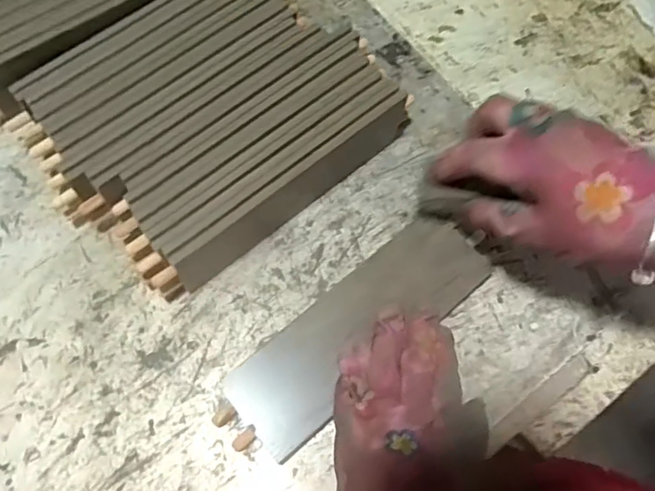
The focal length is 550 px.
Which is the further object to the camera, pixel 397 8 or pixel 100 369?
pixel 397 8

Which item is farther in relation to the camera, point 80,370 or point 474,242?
point 474,242

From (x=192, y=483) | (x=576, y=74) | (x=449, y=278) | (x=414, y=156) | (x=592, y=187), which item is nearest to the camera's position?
(x=592, y=187)

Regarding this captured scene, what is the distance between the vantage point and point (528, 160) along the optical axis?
1.026 ft

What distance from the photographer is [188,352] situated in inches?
15.13

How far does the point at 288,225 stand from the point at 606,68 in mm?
336

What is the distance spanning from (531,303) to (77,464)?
338 millimetres

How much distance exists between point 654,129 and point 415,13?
235 millimetres

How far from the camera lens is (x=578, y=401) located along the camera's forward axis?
1.350 ft

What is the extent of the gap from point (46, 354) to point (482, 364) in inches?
12.12

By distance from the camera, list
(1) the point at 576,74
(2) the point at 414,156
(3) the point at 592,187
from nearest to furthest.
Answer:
(3) the point at 592,187
(2) the point at 414,156
(1) the point at 576,74

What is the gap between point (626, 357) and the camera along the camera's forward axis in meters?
0.424

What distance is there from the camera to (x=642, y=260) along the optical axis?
30.2cm

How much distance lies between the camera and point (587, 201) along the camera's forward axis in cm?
30.0

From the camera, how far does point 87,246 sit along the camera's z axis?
404mm

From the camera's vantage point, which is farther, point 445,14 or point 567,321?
point 445,14

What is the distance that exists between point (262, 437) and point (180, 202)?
6.45 inches

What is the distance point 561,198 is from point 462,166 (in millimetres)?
60

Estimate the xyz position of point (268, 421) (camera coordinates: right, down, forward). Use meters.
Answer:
(-0.039, 0.116, 0.359)

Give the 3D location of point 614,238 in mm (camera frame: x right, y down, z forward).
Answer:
(147, -3, 297)

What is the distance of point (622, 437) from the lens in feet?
3.835

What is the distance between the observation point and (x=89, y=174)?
35.5 cm

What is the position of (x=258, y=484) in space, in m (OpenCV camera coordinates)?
(-0.046, 0.157, 0.359)
